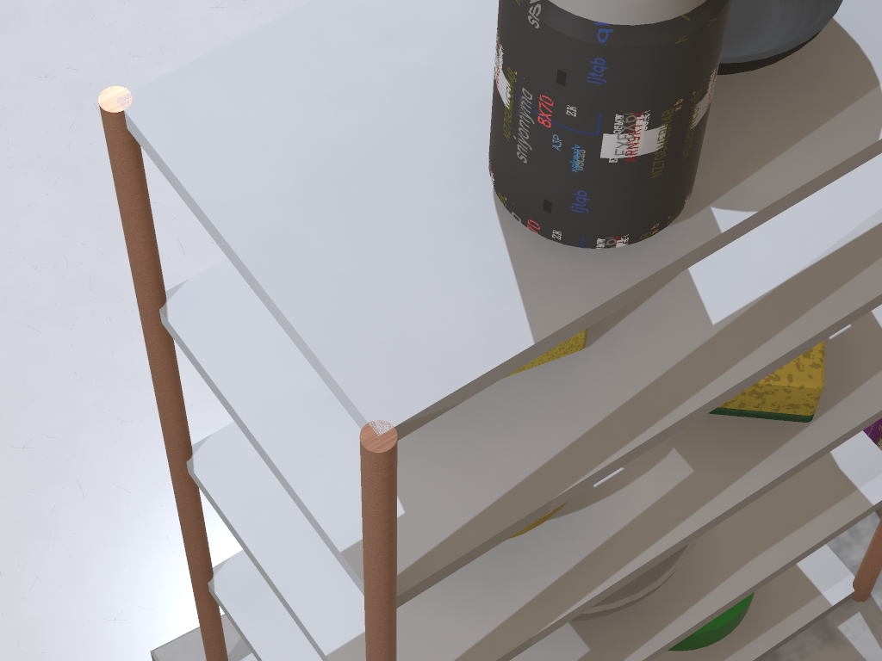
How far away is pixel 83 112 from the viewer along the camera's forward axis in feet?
7.787

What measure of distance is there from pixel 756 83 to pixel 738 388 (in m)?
0.152

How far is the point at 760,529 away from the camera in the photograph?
1.139m

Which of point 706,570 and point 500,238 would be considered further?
point 706,570

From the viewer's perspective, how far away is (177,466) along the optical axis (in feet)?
3.281

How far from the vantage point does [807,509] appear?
3.760 feet

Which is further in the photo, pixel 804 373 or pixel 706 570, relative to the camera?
pixel 706 570

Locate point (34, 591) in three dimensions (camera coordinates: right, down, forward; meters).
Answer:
(-0.411, 0.265, 2.038)

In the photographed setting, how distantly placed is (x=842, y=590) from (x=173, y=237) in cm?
118.1

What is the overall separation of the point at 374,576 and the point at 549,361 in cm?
14.7

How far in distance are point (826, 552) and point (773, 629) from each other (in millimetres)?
66

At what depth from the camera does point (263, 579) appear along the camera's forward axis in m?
1.116

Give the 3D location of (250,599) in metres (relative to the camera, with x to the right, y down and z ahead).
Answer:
(-0.105, 0.148, 1.109)

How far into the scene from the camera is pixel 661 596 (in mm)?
1115

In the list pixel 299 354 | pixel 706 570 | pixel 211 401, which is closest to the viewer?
pixel 299 354

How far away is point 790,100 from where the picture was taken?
2.544ft

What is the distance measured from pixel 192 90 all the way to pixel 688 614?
18.85 inches

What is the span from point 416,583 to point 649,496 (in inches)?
8.39

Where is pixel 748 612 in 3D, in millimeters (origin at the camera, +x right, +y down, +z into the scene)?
(192, 177, 1262)

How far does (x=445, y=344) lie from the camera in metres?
0.712

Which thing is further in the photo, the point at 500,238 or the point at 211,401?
the point at 211,401

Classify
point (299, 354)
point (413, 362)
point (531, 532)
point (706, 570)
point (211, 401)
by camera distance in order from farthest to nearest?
point (211, 401) > point (706, 570) > point (531, 532) > point (299, 354) > point (413, 362)

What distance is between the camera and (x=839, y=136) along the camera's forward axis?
766 millimetres
